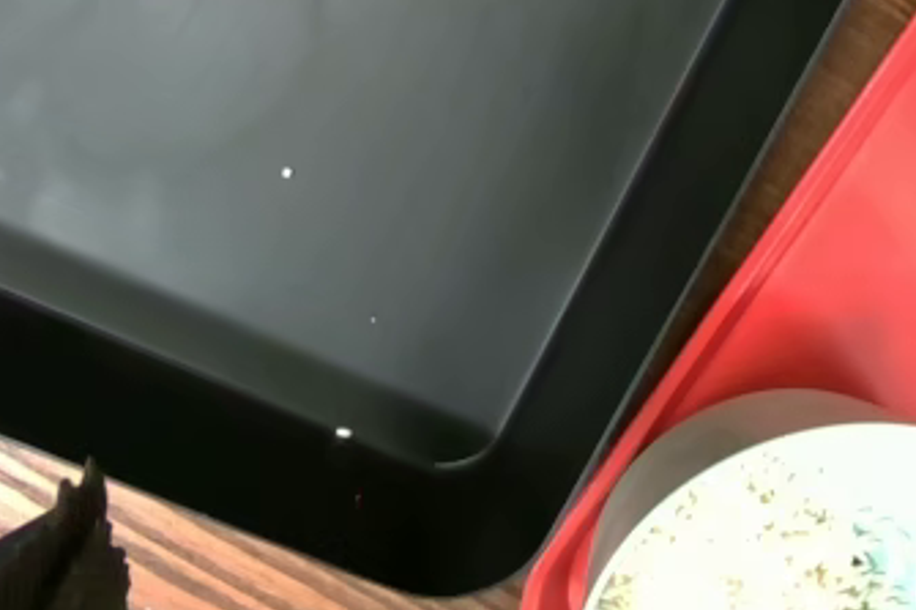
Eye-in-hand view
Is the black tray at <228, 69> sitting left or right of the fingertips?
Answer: Left.
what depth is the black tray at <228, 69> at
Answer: Around 20.1 centimeters.
